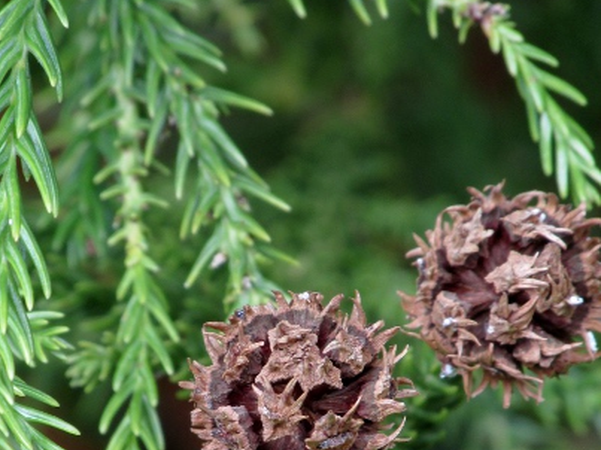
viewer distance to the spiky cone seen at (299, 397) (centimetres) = 13
